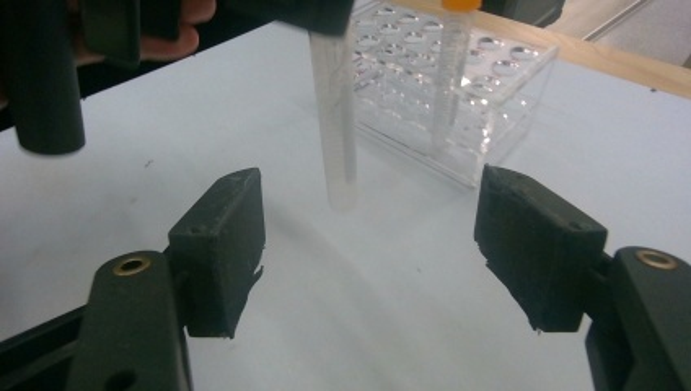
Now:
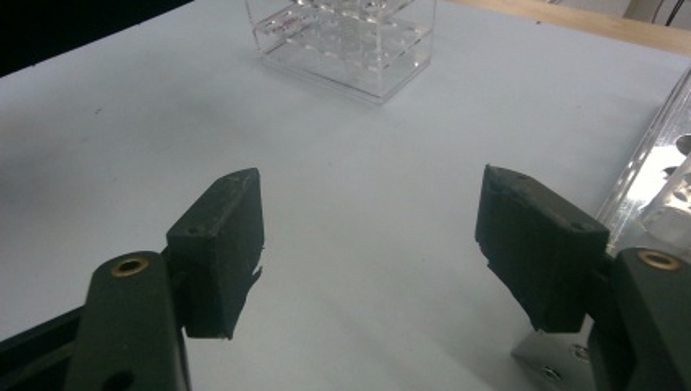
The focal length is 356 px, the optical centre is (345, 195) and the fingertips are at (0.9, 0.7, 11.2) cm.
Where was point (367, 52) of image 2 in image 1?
[467, 133]
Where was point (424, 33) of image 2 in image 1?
[530, 107]
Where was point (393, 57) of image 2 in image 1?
[497, 139]
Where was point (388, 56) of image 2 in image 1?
[493, 138]
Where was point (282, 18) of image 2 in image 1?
[364, 77]
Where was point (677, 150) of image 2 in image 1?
out of view
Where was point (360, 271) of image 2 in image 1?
out of view
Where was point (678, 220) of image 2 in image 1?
out of view
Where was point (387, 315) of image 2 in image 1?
out of view
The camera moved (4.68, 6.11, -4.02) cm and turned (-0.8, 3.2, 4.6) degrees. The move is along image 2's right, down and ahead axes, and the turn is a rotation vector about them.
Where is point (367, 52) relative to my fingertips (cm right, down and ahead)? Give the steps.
In image 1: (467, 133)
Lens distortion: small
Without the rotation = (467, 133) rotated by (0.8, -3.2, -4.6) degrees = (440, 120)
Parallax in x = 440 - 367 = 73 px
Pixels from centre = 440 - 345 = 95 px
Depth = (focal length * move right - pixels from centre * move ahead) / parallax = (356 * 4.68 - 95 * (-4.02)) / 73 = (1666.08 - (-381.9)) / 73 = 2047.98 / 73 = 28.1 cm
Right of the camera = (x - centre x) * depth / focal length = (367 - 345) * 28.1 / 356 = 1.7 cm
Down from the camera = (y - centre y) * depth / focal length = (52 - 195) * 28.1 / 356 = -11.3 cm
Offset = (right, down, depth) - fingertips = (1.7, -11.3, 28.1) - (0.9, 0.7, 11.2) = (0.8, -12.0, 16.9) cm
If I closed now, would that point be between the fingertips? no
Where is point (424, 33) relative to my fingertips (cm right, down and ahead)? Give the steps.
In image 1: (530, 107)
Lens distortion: small
Without the rotation = (530, 107) rotated by (0.8, -3.2, -4.6) degrees = (499, 91)
Parallax in x = 499 - 424 = 75 px
Pixels from centre = 499 - 345 = 154 px
Depth = (focal length * move right - pixels from centre * move ahead) / parallax = (356 * 4.68 - 154 * (-4.02)) / 75 = (1666.08 - (-619.08)) / 75 = 2285.16 / 75 = 30.5 cm
Right of the camera ≈ 6.9 cm
Down from the camera ≈ -14.0 cm
Offset = (right, down, depth) - fingertips = (6.9, -14.0, 30.5) - (0.9, 0.7, 11.2) = (6.0, -14.7, 19.3) cm
If I closed now, would that point be between the fingertips? no
